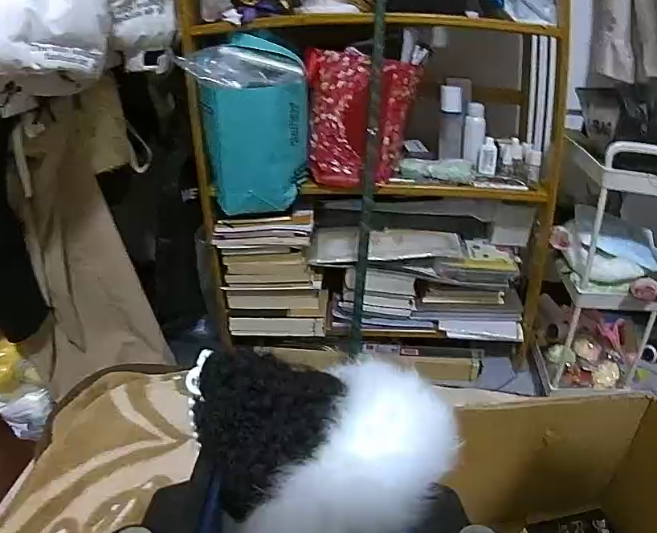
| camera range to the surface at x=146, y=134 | 38.6 in. |
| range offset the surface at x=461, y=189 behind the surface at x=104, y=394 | 17.8 in. |
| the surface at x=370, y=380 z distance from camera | 3.7 in. |
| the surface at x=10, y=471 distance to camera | 35.1 in. |
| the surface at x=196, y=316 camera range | 43.6 in. |
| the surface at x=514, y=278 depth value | 39.6 in. |
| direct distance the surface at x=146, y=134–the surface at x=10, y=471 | 32.5 in. |
